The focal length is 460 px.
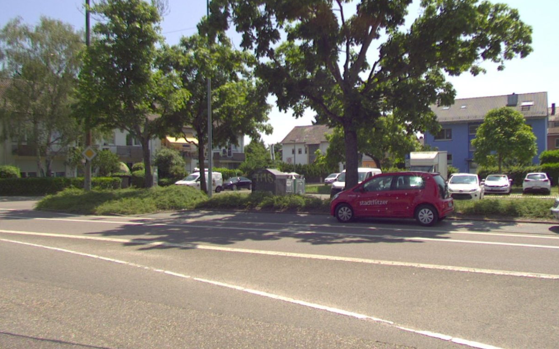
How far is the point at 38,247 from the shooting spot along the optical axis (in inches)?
385

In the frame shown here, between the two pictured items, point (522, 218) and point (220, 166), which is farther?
point (220, 166)

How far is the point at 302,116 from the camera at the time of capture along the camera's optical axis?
20778mm

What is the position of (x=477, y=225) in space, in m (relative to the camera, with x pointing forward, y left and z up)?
(13.01, -5.70, -1.43)

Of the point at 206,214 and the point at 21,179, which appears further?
the point at 21,179

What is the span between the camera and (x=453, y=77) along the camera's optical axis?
19565 millimetres

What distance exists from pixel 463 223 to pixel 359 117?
5144 millimetres

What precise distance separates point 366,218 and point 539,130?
40884mm

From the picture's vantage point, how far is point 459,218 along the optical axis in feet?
46.9

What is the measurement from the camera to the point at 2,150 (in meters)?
38.3

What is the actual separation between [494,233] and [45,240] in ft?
35.6

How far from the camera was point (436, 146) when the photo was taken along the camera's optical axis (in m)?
51.1

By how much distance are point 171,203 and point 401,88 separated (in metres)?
10.6

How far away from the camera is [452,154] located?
165 feet

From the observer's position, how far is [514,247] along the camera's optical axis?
29.9 feet

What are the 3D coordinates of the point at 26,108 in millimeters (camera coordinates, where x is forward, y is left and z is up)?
(32917, 17785, 4573)

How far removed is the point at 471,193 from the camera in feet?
68.4

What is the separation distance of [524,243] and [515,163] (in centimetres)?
3602

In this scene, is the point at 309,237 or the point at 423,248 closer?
the point at 423,248

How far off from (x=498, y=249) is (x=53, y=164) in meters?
40.9

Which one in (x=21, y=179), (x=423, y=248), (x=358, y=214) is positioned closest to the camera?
(x=423, y=248)

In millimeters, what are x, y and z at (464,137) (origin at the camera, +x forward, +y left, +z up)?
(49620, -20299, 3981)

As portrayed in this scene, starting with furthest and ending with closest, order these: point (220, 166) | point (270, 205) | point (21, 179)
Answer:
1. point (220, 166)
2. point (21, 179)
3. point (270, 205)
